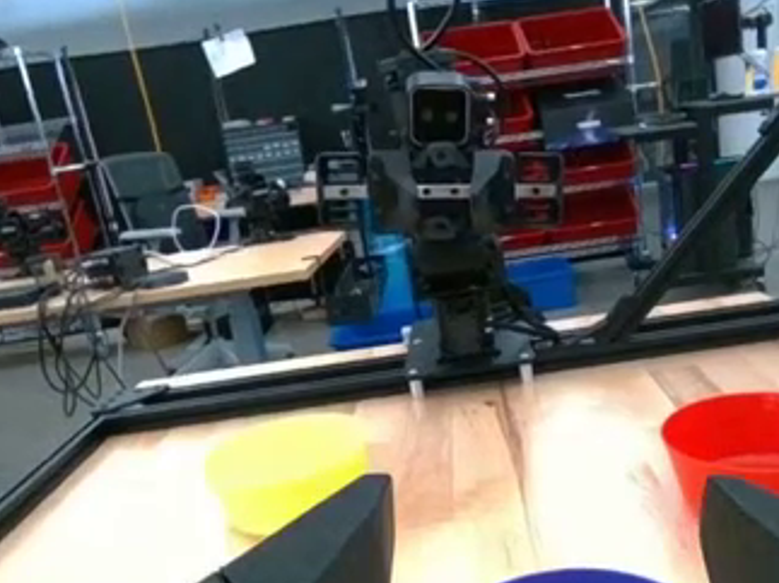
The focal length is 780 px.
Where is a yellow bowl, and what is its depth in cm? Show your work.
Pixel: (307, 449)
Opposite edges: (223, 500), (361, 426)
Size in pixels = √((361 - 223)² + (500 - 426)²) = 157 px
Actual size ≈ 11.4 cm
Depth = focal length × actual size / size in pixels = 780 × 11.4 / 157 = 56.6 cm
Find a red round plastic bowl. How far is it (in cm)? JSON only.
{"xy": [772, 437], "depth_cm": 51.7}
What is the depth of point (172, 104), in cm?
463.9
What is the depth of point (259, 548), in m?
0.082
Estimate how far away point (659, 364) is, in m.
0.749
